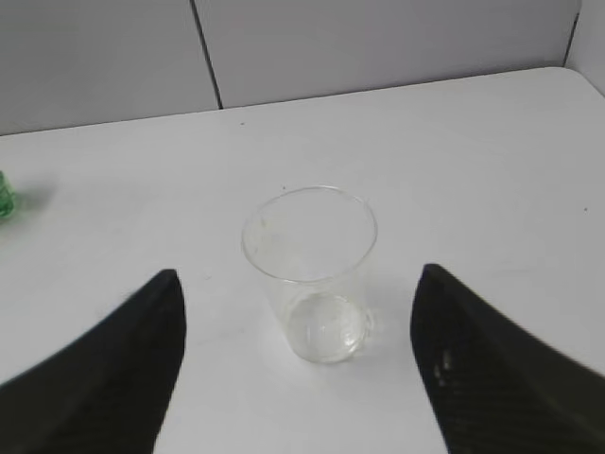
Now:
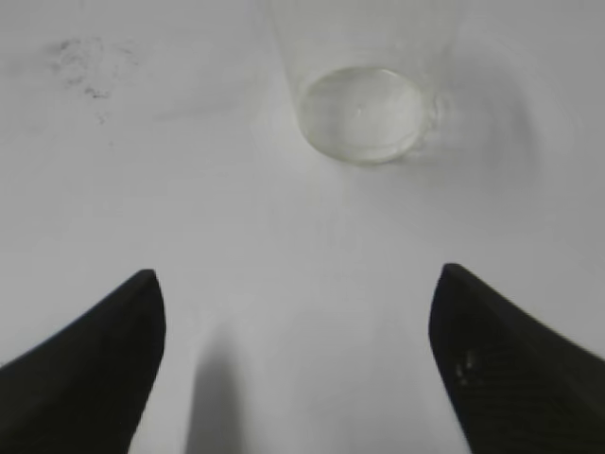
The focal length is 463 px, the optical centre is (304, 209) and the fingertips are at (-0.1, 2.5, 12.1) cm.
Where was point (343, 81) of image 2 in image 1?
[311, 306]
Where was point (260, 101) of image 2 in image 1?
[260, 325]
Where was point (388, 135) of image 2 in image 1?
[342, 342]
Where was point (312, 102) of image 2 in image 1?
[293, 323]
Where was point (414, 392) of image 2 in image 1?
out of view
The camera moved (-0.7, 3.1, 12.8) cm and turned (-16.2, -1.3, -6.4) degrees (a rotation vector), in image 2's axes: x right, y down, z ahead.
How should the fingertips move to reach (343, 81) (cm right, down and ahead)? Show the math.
Same point in image 1: (311, 306)
Lens distortion: small
Without the rotation = (311, 306) rotated by (16.2, 1.3, 6.4) degrees = (318, 175)
Disparity in y = 175 - 81 = 94 px
Pixels from centre = 175 - 209 = -34 px
Depth = (focal length * move down - pixels from centre * move ahead) / disparity = (463 * 3.1 - (-34) * 12.8) / 94 = (1435.3 - (-435.2)) / 94 = 1870.5 / 94 = 19.9 cm
Right of the camera = (x - centre x) * depth / focal length = (343 - 304) * 19.9 / 463 = 1.7 cm
Down from the camera = (y - centre y) * depth / focal length = (81 - 209) * 19.9 / 463 = -5.5 cm
Offset = (right, down, depth) - fingertips = (1.7, -5.5, 19.9) - (-0.1, 2.5, 12.1) = (1.8, -8.0, 7.8) cm
Between the fingers? no
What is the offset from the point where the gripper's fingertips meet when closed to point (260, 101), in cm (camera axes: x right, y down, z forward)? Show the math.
Same point in image 1: (260, 325)
Lens distortion: small
Without the rotation = (260, 325) rotated by (16.2, 1.3, 6.4) degrees = (267, 187)
Disparity in y = 187 - 101 = 86 px
Pixels from centre = 187 - 209 = -22 px
Depth = (focal length * move down - pixels from centre * move ahead) / disparity = (463 * 3.1 - (-22) * 12.8) / 86 = (1435.3 - (-281.6)) / 86 = 1716.9 / 86 = 20.0 cm
Right of the camera = (x - centre x) * depth / focal length = (260 - 304) * 20.0 / 463 = -1.9 cm
Down from the camera = (y - centre y) * depth / focal length = (101 - 209) * 20.0 / 463 = -4.7 cm
Offset = (right, down, depth) - fingertips = (-1.9, -4.7, 20.0) - (-0.1, 2.5, 12.1) = (-1.8, -7.2, 7.9) cm
Between the fingers? no
